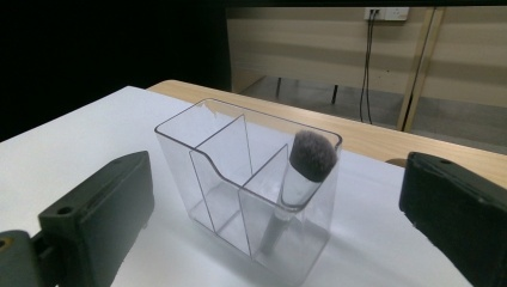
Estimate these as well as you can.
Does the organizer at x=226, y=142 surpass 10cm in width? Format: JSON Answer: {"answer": true}
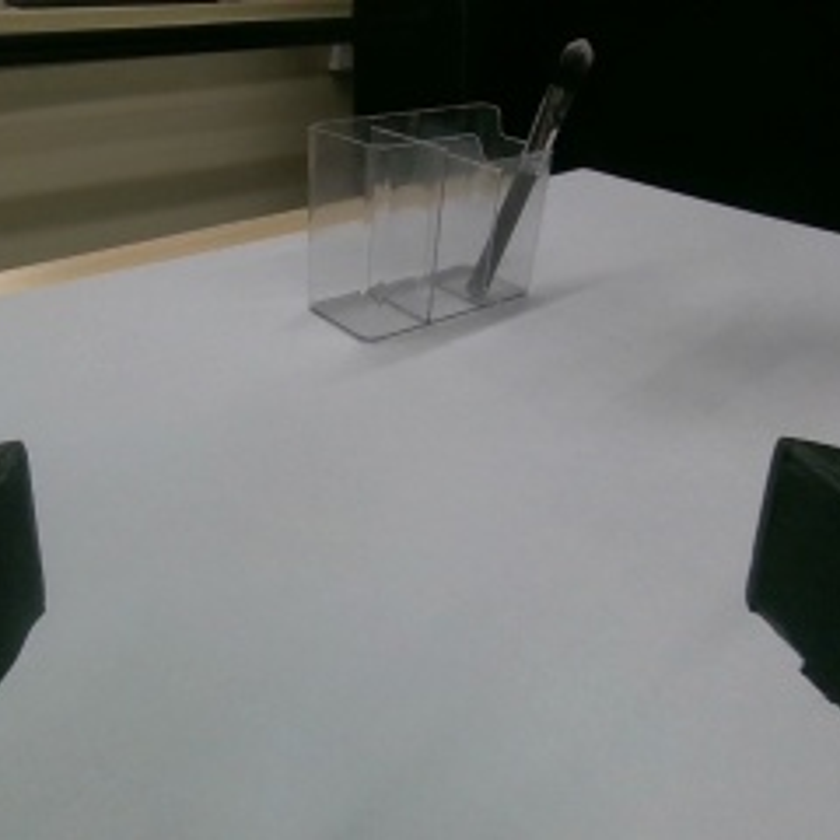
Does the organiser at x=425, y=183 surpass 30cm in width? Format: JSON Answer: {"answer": false}
